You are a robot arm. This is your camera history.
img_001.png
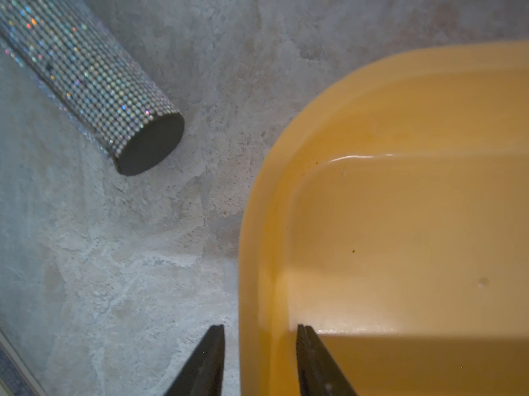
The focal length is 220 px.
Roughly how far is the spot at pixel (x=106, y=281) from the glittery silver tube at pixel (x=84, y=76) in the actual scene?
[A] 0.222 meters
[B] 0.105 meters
[B]
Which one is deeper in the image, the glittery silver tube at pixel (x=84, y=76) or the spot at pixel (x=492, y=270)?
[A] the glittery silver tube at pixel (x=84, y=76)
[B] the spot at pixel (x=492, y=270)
[B]
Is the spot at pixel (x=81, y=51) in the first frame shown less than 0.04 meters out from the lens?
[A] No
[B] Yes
[A]
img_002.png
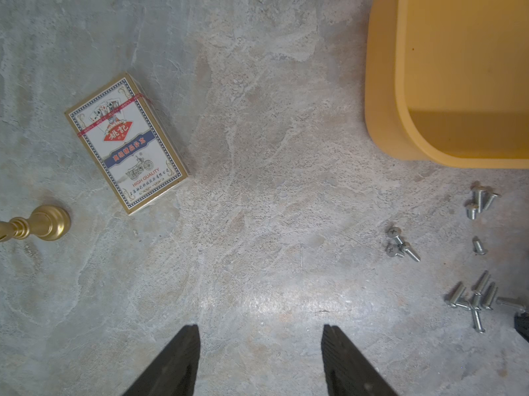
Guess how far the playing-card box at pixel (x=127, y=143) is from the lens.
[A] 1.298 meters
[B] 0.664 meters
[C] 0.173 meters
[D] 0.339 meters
[C]
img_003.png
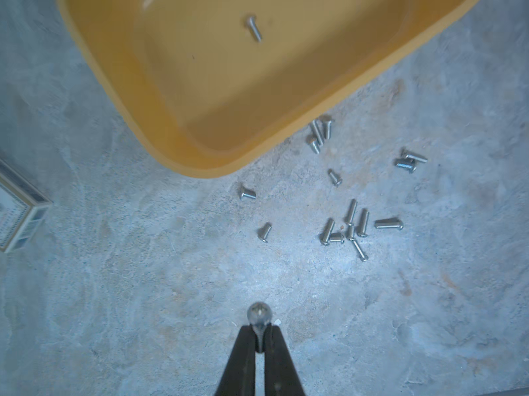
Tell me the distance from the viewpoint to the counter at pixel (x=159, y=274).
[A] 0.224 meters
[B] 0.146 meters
[A]
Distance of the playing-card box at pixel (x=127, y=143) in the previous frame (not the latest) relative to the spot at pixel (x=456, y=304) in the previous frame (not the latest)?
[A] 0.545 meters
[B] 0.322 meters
[B]
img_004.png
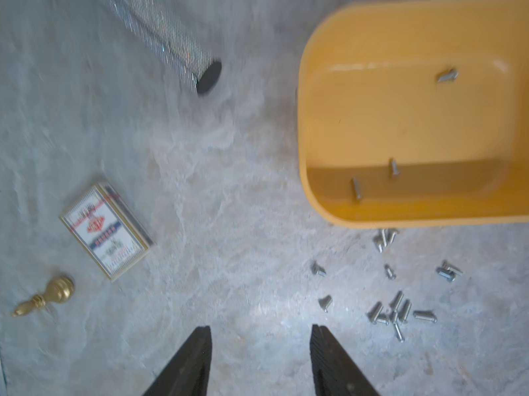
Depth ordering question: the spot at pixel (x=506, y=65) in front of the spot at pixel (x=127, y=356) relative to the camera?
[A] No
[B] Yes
[B]
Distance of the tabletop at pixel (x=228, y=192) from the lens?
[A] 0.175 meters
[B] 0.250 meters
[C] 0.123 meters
[B]
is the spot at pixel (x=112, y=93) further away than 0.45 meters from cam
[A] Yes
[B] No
[B]
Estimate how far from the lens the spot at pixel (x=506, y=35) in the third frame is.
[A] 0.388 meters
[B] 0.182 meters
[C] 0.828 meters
[B]
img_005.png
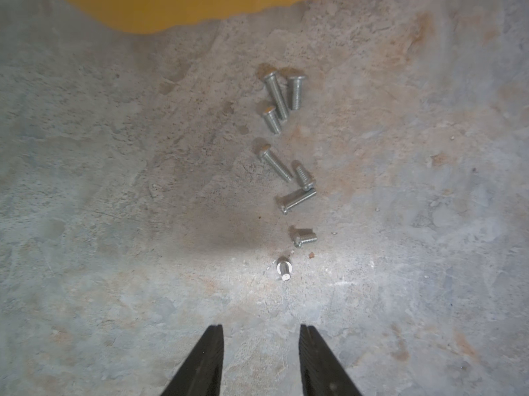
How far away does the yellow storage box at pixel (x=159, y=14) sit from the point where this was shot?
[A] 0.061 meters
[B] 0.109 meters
[B]
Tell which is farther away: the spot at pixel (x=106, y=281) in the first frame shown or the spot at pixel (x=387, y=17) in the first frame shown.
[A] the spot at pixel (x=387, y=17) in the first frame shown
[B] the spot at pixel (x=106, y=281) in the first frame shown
[B]
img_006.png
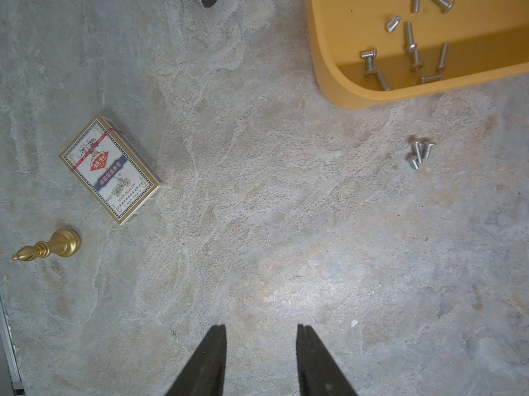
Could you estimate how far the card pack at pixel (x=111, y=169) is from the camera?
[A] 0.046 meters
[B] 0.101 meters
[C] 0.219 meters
[C]
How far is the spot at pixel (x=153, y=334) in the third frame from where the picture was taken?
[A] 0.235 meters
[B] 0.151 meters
[A]
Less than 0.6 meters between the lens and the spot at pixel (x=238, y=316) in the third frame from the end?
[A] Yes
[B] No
[A]
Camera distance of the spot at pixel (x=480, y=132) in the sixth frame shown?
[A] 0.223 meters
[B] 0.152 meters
[A]
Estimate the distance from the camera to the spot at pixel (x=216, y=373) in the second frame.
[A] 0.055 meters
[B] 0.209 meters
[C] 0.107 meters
[B]
